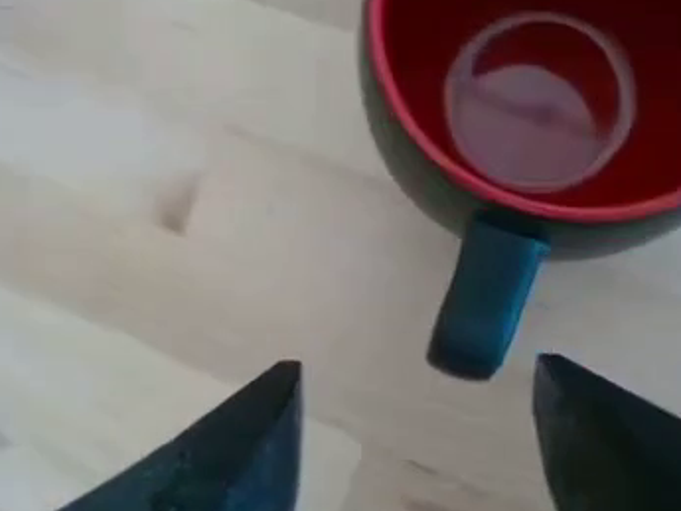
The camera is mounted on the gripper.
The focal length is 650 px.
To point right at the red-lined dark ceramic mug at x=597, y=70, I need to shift 0.069 m to the right and 0.046 m up.
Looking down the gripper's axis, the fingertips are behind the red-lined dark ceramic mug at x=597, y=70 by 0.132 m.
